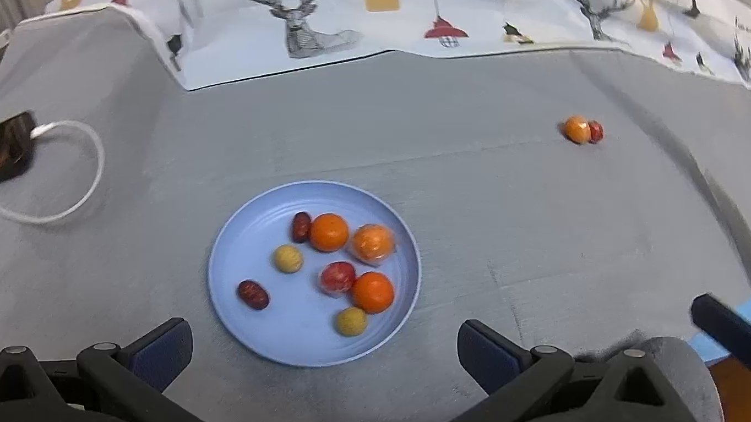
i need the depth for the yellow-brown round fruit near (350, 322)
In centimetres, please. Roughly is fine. About 35 cm
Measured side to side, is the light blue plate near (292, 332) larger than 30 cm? No
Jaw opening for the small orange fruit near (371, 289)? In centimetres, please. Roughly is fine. About 4 cm
